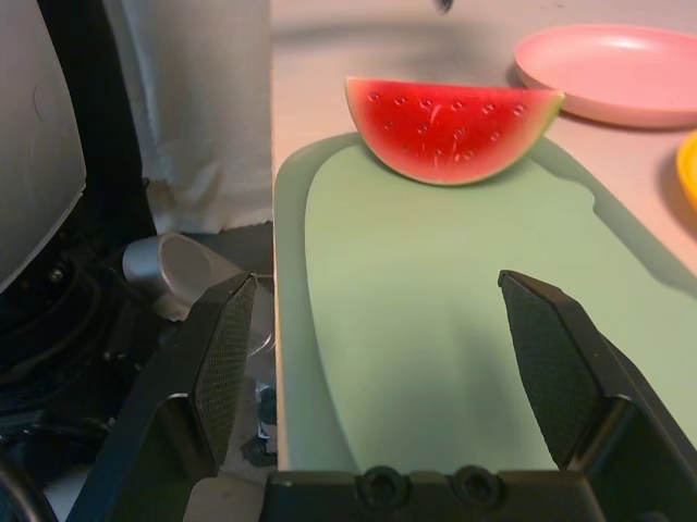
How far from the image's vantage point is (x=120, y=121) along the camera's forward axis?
70.3 centimetres

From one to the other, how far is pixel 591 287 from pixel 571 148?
14.3cm

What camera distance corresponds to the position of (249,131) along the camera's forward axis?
3.455 feet

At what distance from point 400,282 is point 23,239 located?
0.775 feet

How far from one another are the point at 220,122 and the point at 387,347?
95.0 centimetres

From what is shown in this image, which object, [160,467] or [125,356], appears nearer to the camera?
[160,467]

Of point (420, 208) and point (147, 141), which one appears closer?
point (420, 208)

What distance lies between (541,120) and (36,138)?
0.30 metres

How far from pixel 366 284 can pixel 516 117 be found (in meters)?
0.14

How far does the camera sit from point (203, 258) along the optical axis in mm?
514

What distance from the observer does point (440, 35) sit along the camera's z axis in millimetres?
490

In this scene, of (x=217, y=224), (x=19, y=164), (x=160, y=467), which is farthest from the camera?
(x=217, y=224)

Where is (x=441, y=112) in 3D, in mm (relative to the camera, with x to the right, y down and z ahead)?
(64, -96, 276)

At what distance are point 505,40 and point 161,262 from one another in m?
0.45

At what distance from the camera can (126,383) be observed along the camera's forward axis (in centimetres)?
34.3

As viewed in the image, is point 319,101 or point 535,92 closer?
point 535,92

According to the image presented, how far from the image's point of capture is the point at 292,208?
0.29 meters

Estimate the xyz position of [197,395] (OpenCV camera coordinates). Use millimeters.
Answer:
(-27, 25, 79)

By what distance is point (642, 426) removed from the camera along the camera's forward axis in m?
0.08

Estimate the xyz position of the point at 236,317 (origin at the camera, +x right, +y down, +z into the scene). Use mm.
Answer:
(-27, 14, 108)

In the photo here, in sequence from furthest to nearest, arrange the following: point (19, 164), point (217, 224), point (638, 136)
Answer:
point (217, 224) → point (638, 136) → point (19, 164)

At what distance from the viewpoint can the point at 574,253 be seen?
0.24 meters

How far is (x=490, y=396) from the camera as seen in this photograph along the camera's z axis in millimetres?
188
